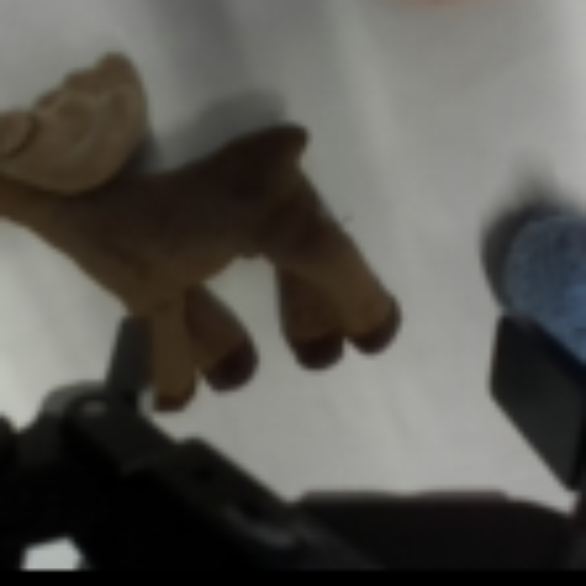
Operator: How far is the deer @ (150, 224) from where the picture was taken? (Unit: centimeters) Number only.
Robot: 25.2
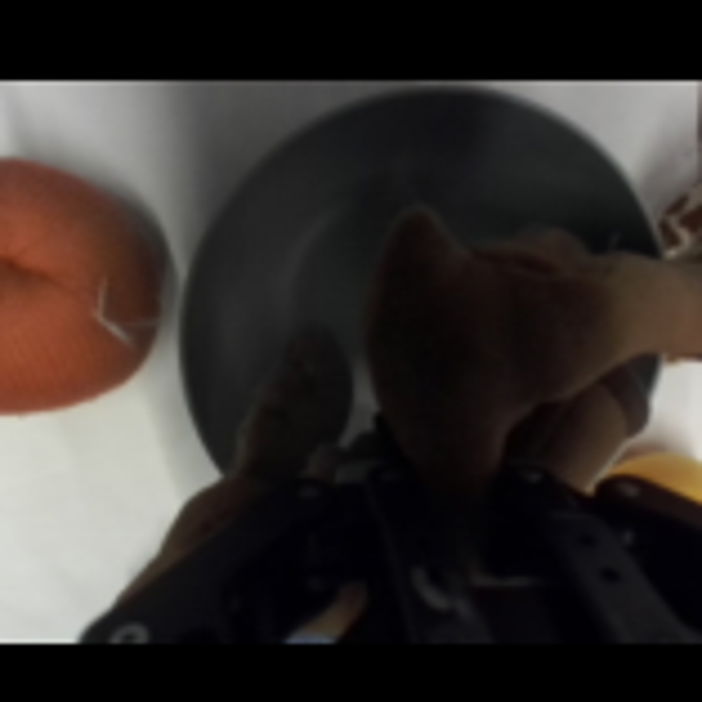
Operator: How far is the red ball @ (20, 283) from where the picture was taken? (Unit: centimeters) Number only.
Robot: 16.4
